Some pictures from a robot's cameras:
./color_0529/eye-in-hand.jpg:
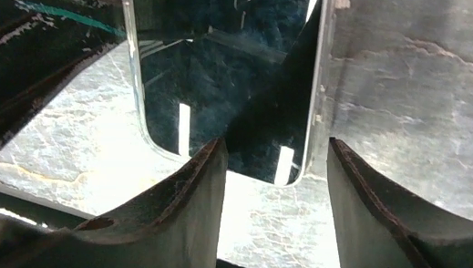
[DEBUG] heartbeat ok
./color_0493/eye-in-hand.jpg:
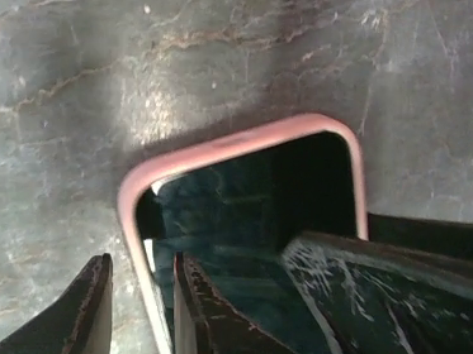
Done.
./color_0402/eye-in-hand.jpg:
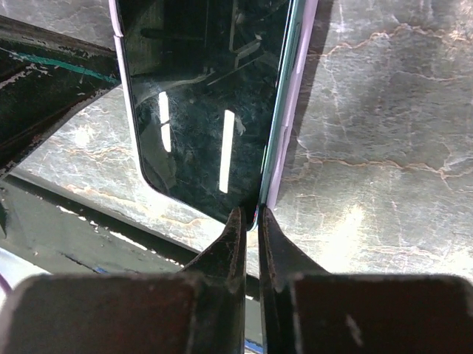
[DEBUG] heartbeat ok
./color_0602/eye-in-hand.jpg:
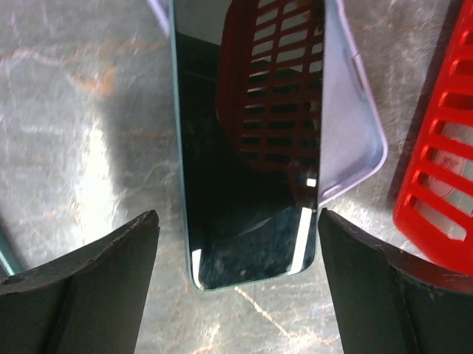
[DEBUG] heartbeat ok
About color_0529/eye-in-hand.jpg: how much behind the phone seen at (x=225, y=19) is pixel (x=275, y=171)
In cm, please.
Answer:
3.1 cm, approximately.
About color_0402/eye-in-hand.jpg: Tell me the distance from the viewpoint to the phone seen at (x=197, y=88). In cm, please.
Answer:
The camera is 13.1 cm from the phone seen at (x=197, y=88).
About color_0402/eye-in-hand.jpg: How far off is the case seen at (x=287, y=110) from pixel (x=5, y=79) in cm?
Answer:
Roughly 10.1 cm in a straight line.
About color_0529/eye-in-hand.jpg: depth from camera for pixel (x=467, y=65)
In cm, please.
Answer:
Roughly 12.4 cm.
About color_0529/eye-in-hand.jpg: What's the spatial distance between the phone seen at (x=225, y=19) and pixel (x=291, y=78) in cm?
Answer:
Looks like 3.1 cm.
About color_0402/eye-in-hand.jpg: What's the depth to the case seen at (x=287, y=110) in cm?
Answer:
The depth is 12.0 cm.
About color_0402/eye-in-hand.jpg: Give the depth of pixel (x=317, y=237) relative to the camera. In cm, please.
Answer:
I'd estimate 16.3 cm.
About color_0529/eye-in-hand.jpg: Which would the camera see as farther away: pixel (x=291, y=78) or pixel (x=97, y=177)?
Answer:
Looks like pixel (x=97, y=177).
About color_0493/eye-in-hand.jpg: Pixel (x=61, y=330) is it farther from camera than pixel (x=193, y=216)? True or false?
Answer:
False.
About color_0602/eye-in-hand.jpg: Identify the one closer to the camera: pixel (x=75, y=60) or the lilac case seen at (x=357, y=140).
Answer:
pixel (x=75, y=60)
